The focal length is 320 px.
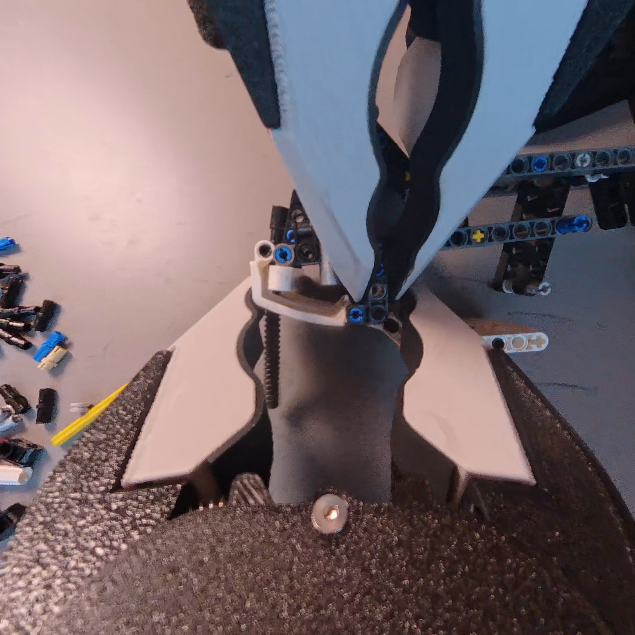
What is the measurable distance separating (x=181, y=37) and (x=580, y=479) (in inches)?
11.98

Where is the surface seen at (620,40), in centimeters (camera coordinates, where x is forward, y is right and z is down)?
(18.9, 19.5, -17.8)

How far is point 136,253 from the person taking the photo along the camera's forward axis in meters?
0.180

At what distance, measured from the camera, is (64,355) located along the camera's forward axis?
0.167 meters

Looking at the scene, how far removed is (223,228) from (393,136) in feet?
0.406

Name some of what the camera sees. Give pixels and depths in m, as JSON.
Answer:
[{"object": "black ribbed rod", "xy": [271, 359], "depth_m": 0.149}, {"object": "white curved panel", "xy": [300, 303], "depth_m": 0.113}]

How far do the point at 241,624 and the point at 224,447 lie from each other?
3.0 cm

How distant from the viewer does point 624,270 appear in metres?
0.174

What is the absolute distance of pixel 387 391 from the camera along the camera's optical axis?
0.161 metres

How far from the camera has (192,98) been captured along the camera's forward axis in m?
0.205

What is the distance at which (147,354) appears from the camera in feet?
0.547

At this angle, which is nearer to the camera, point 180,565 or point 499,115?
point 180,565

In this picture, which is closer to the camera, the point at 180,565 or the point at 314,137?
the point at 180,565

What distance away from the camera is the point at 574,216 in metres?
0.111

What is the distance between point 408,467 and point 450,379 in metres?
0.024

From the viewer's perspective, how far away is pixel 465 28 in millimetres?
61

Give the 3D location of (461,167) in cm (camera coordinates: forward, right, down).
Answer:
(7.7, 3.6, -3.7)

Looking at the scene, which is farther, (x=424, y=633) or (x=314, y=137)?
(x=314, y=137)
